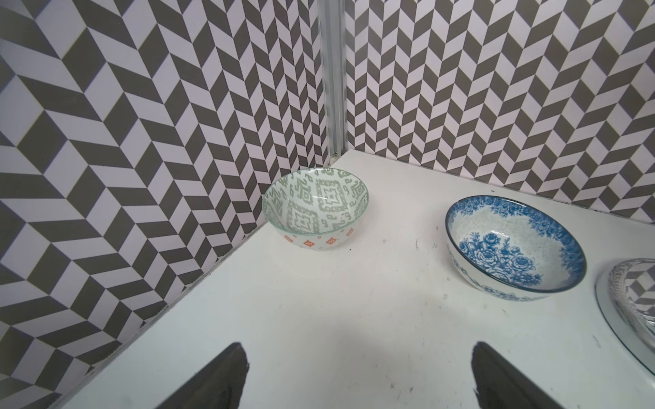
Input: farther from camera: pixel (197, 318) than pixel (513, 125)? (Y/N)
Output: N
Input: Which one's nearer, pixel (406, 212) or pixel (127, 228)? Reply in plain English.
Output: The nearer one is pixel (127, 228).
Input: For this image, determine the depth of pixel (301, 243). No need to be exact. Reply in plain English.
Output: Pixel (301, 243) sits about 27 centimetres away.
Input: dist pixel (127, 228) to pixel (301, 243)? No need to be exact. Reply in plain English.
Output: Around 20 centimetres, point to point.
Input: i need the depth for pixel (368, 354)
No need to be exact. Reply in plain English.
Output: Close to 21 centimetres.
